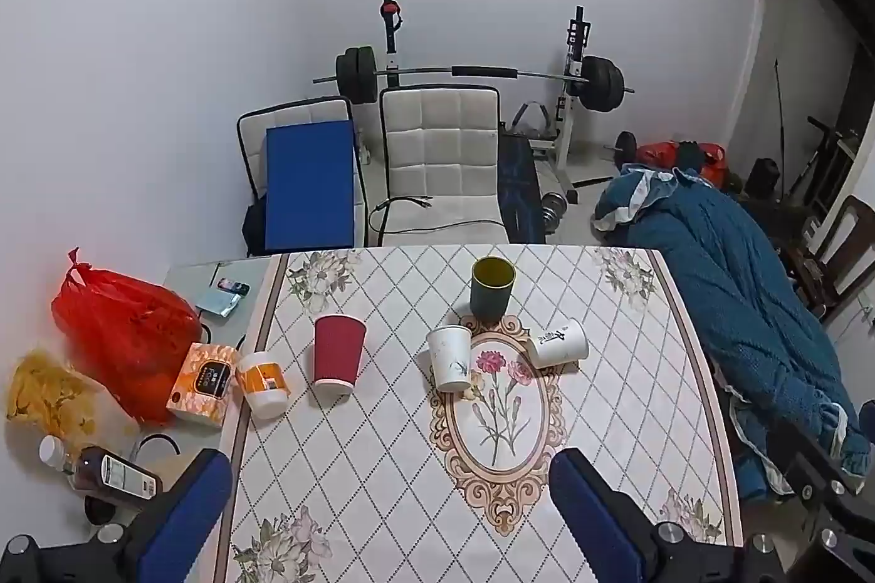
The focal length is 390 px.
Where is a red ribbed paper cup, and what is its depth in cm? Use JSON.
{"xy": [338, 356], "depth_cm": 60.9}
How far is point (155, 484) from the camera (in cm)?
54.2
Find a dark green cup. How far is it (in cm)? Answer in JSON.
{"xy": [492, 287], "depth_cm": 60.0}
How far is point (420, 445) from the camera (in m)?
0.582
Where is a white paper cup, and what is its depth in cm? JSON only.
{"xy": [450, 357], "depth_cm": 59.3}
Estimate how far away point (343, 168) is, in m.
1.188
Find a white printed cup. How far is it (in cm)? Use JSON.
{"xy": [560, 342], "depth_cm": 58.7}
